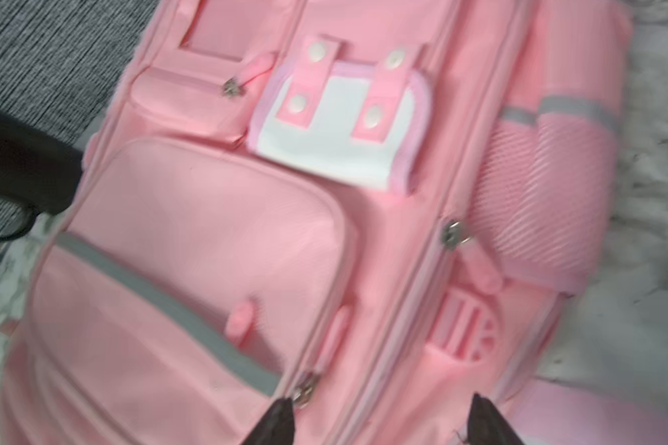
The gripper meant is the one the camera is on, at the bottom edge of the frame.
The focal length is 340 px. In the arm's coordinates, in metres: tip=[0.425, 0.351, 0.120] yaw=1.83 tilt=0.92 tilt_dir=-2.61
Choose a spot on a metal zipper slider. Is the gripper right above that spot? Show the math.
Metal zipper slider: pixel (485, 272)
Spot straight below the gripper: (435, 411)
Error right in the picture ≈ 0.030 m
Error up in the picture ≈ 0.057 m
Picture right, in the arm's axes = (cos(yaw), sin(yaw)) = (cos(1.83), sin(1.83)) = (-0.256, 0.967)
Picture up, in the arm's axes = (-sin(yaw), cos(yaw)) = (-0.967, -0.256)
Move = error right × picture right + error up × picture up = 0.030 × (-0.256, 0.967) + 0.057 × (-0.967, -0.256) = (-0.063, 0.014) m
Goal = tip + move = (0.425, 0.351) + (-0.063, 0.014) = (0.362, 0.365) m
Distance to move = √((-0.063)² + 0.014²) = 0.065 m
Lined up (within 0.02 m)? 0.065 ≥ 0.02, so no
